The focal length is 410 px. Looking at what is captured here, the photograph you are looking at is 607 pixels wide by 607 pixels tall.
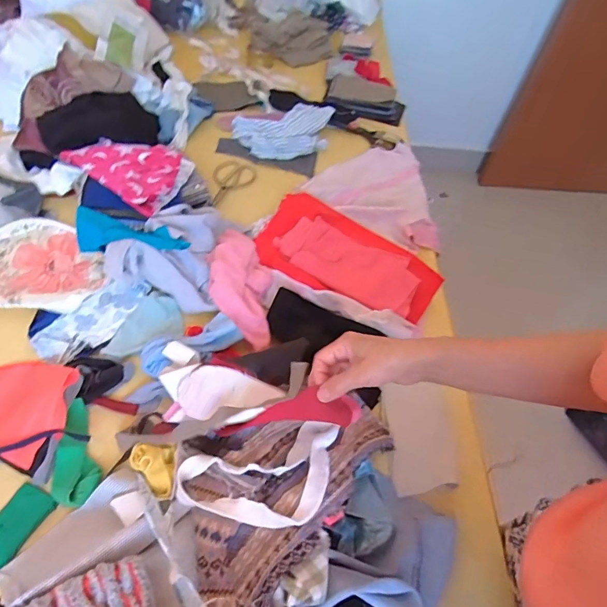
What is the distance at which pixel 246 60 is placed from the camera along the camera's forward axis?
1.111 metres

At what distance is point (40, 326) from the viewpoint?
25.55 inches

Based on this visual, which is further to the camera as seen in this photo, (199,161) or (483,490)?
(199,161)

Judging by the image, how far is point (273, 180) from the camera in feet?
2.986

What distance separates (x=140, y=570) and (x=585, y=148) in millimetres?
1863

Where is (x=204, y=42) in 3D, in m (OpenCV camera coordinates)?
(-0.267, -0.701, 1.111)

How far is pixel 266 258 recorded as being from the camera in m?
0.748

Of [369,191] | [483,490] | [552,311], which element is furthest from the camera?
[552,311]

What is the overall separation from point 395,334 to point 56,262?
0.599 m

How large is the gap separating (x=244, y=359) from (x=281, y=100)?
2.389ft

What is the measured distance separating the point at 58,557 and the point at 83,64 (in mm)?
854

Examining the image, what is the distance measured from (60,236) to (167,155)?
25.0 centimetres

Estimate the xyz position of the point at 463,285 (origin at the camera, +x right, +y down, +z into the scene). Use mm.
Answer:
(819, -94, 2113)

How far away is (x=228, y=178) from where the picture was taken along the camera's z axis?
0.915 meters

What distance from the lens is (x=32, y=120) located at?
0.821 m

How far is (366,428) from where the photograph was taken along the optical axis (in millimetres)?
596

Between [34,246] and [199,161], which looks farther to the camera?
[199,161]

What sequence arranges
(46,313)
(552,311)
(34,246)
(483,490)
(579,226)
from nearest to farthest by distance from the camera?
(483,490) → (46,313) → (34,246) → (579,226) → (552,311)

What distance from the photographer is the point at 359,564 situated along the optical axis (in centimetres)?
47.0

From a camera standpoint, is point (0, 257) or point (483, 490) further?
point (0, 257)

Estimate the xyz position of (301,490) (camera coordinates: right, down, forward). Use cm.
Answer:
(-0.2, 21.9, 48.4)

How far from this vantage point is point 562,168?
5.156ft

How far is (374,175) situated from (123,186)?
1.689ft
